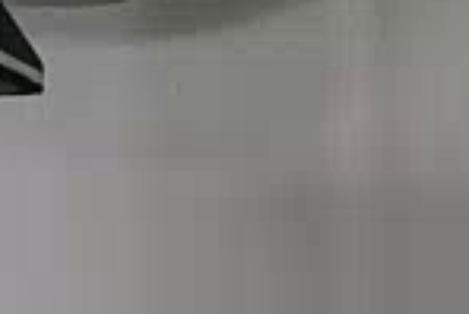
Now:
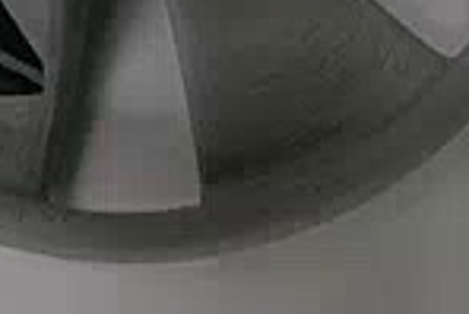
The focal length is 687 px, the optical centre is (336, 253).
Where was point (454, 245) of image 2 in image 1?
[361, 10]
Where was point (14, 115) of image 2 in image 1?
out of view
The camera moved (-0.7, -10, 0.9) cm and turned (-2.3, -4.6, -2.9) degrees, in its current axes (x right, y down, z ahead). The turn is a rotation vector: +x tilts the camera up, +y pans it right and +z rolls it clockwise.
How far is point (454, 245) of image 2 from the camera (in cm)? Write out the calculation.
Same point in image 1: (361, 10)
Lens distortion: small
Corrected for the turn = (361, 10) rotated by (2.3, 4.6, 2.9) degrees = (431, -20)
Disparity in y = -20 - 245 = -265 px
Pixels from centre = -20 - 253 = -273 px
Depth = (focal length × move down - pixels from centre × move ahead) / disparity = (687 × (-10) - (-273) × 0.9) / (-265) = (-6870 - (-245.7)) / (-265) = -6624.3 / (-265) = 25.0 cm
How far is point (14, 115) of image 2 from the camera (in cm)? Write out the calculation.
Same point in image 1: out of view, so can't triangulate
Depth by eye ≈ 22.7 cm
